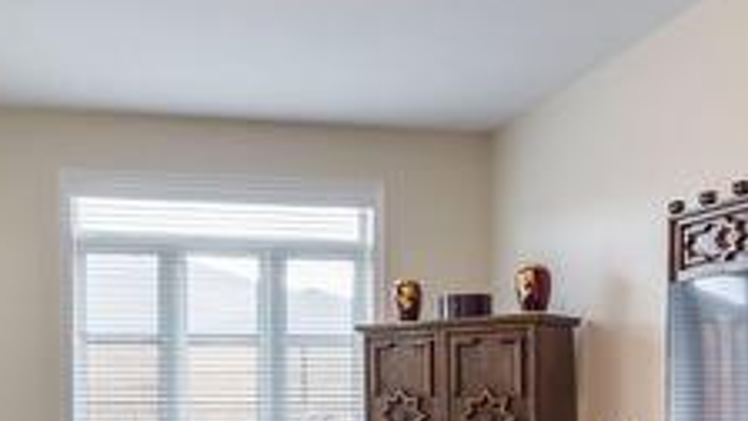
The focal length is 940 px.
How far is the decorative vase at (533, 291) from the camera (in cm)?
430.5
